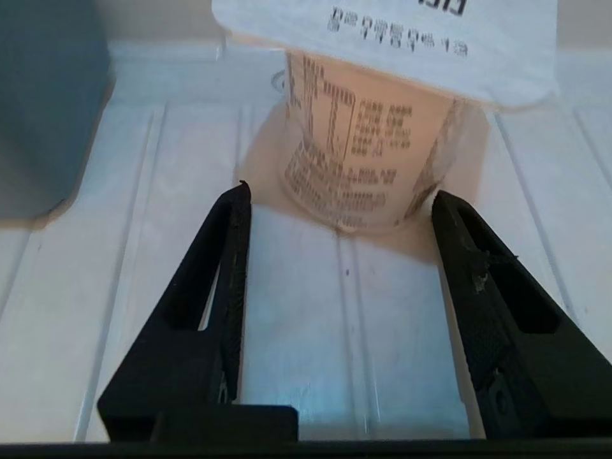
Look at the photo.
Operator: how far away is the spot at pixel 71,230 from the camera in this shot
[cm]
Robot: I'd say 17.0 cm.
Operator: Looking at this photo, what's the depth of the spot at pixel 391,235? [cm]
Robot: I'd estimate 17.5 cm.
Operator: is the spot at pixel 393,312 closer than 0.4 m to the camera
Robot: Yes
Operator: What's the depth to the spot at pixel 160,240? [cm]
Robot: Roughly 16.9 cm from the viewpoint.
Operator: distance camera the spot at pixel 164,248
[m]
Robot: The depth is 0.167 m.
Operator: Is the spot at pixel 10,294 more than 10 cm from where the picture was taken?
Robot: Yes
